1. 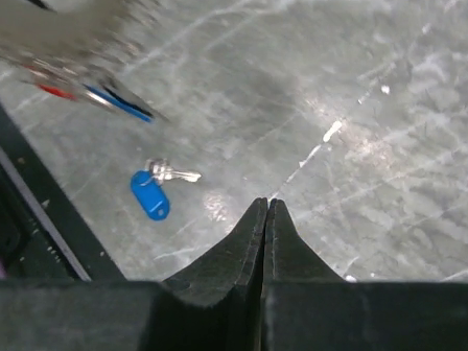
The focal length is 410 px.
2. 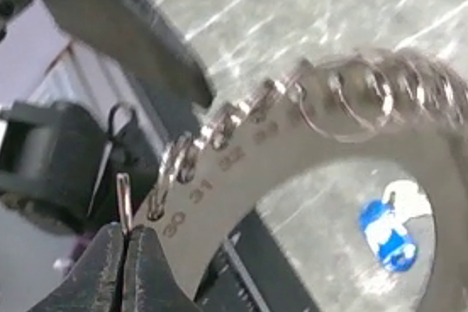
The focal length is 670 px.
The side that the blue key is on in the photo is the right.
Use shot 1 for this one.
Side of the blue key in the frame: left.
